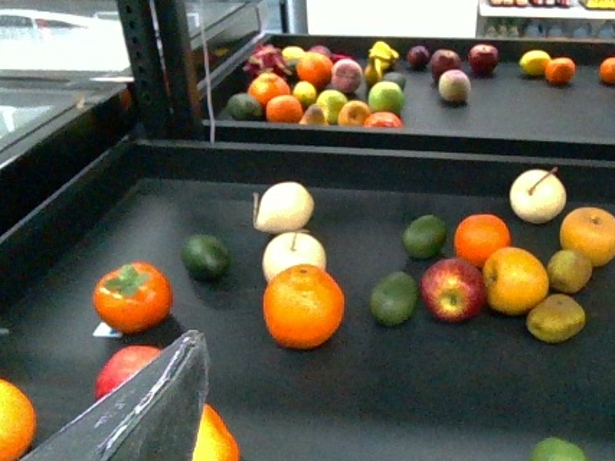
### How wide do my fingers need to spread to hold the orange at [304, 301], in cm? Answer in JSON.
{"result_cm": 9.4}

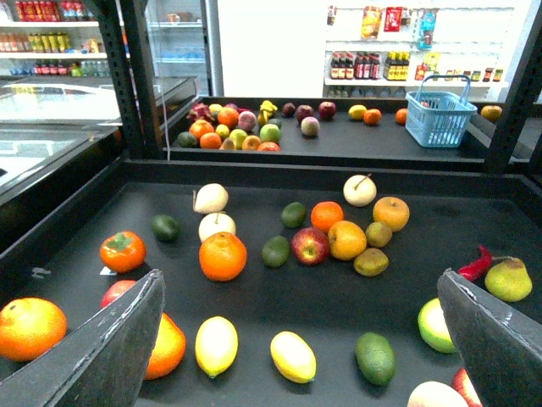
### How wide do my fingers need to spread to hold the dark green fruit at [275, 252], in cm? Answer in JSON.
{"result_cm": 6.1}

